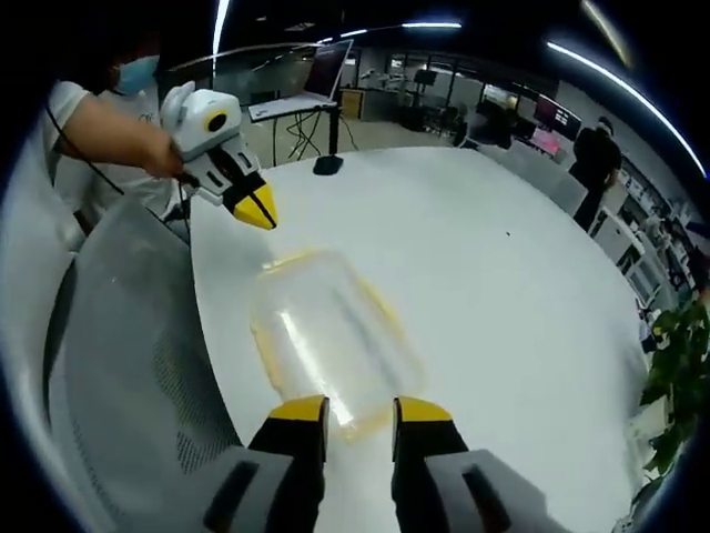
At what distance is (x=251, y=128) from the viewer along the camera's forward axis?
317.8cm

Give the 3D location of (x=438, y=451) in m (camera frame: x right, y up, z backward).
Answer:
(0.028, -0.057, -0.061)

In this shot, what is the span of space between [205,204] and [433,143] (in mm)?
3748

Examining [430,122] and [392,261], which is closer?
[392,261]

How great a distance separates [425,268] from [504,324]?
0.488 feet

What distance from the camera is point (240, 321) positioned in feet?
0.860

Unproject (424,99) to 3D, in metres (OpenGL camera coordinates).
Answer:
(1.352, 3.645, -3.439)

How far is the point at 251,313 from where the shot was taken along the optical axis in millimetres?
271

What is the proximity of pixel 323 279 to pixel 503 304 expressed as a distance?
0.274 m

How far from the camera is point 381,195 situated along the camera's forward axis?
0.471 meters

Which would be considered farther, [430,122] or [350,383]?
[430,122]

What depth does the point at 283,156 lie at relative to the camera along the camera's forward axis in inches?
87.32

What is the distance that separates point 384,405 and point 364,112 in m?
4.799

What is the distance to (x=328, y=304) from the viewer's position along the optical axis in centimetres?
28.9

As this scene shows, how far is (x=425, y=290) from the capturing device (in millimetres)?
316

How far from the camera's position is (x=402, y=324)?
278 mm

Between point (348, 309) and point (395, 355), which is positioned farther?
point (348, 309)

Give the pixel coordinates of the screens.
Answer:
(553, 112)
